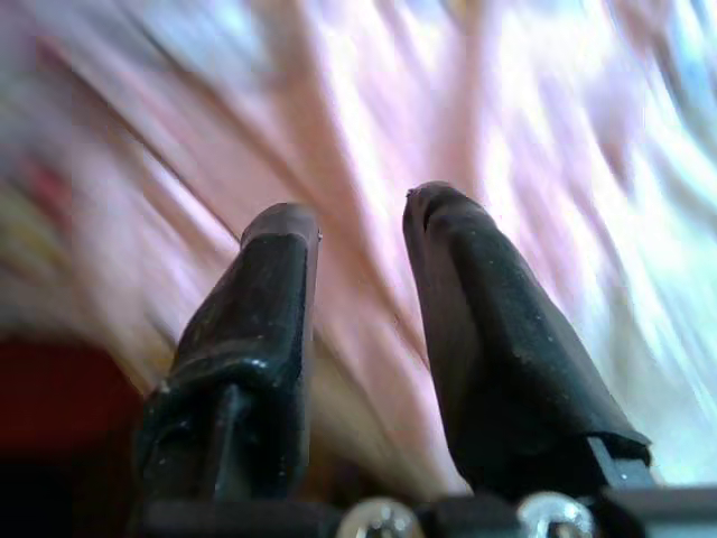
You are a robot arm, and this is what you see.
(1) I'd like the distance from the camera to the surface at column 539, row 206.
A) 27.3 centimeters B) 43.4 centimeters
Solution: A
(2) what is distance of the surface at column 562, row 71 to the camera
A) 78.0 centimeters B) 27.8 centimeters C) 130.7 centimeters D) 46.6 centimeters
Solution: B
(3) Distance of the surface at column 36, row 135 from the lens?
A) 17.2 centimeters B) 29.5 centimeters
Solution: B
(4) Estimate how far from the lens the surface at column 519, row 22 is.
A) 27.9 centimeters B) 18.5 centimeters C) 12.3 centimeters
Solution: A
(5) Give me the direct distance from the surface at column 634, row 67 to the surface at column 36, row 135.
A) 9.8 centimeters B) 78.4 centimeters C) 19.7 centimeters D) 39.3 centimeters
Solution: D
